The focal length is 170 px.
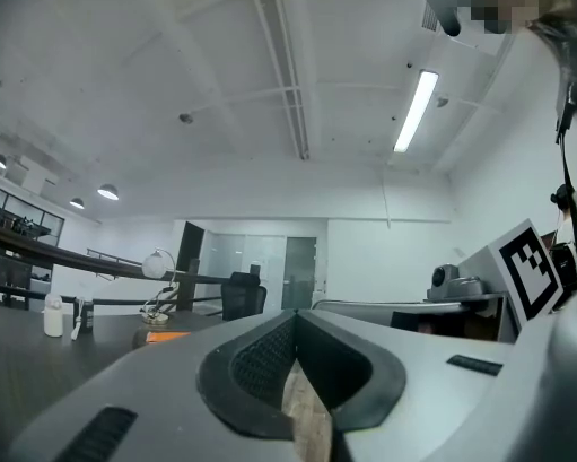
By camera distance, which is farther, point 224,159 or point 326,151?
point 224,159

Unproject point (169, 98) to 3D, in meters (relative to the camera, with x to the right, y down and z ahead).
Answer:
(-1.920, -2.094, 1.992)

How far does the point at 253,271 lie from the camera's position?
109.68 inches

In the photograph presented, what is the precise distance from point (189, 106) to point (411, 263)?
448.7 centimetres

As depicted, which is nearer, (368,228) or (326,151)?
(368,228)

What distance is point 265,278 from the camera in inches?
175.09

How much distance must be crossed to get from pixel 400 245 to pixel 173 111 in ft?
14.603

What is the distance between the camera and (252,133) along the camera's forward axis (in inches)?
111.53

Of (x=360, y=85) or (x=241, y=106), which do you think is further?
(x=241, y=106)

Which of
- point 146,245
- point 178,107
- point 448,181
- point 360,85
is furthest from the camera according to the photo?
point 146,245

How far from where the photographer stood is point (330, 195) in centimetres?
287.3

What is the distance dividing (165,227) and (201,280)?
3.181 metres

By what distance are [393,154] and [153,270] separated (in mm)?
3452

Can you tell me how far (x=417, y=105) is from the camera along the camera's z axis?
4.145 ft

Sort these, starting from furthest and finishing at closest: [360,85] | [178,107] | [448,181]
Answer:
[448,181]
[178,107]
[360,85]

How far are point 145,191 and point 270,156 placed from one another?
3.479m

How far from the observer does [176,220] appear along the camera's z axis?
3.853m

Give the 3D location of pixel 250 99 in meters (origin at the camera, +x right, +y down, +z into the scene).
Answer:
(-0.596, -1.978, 2.169)

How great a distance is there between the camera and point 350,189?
111.71 inches

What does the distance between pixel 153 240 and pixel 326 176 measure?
171.51 inches

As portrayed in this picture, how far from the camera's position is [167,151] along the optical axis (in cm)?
322.0

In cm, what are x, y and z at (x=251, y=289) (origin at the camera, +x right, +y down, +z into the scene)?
(-41.7, 65.7, 183.9)

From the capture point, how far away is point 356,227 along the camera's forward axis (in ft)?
8.834
